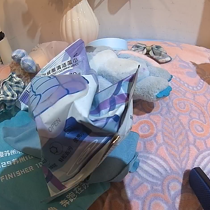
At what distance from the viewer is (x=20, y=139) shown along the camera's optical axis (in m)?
0.090

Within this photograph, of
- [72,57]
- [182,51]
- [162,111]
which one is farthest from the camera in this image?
[182,51]

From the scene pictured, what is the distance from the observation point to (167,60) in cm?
21.2

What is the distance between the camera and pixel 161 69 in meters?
0.138

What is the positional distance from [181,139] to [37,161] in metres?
0.124

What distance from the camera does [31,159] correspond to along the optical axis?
3.18 inches

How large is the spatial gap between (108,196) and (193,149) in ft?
0.286

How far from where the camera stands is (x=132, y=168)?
100 millimetres

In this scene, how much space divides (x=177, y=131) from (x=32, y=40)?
0.505 meters

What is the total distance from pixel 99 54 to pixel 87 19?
0.176 metres

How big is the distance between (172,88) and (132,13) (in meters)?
0.268

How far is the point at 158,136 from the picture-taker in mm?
119

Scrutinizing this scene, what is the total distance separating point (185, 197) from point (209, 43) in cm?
41.8

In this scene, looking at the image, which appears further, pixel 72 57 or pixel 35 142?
pixel 72 57

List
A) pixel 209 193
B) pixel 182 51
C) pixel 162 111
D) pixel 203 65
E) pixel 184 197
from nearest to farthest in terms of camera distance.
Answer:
pixel 209 193 < pixel 184 197 < pixel 162 111 < pixel 203 65 < pixel 182 51

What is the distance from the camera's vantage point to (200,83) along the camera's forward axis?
0.167 m

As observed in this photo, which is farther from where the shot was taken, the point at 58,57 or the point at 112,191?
the point at 58,57

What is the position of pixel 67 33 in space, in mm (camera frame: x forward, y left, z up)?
(268, 87, 159)

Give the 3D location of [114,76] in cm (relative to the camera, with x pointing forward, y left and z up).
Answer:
(13.0, -0.9, 2.7)

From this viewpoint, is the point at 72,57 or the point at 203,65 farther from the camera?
the point at 203,65

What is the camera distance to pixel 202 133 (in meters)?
0.111

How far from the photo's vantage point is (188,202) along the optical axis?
7.1cm

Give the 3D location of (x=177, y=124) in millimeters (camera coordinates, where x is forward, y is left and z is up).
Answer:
(125, -73, -19)
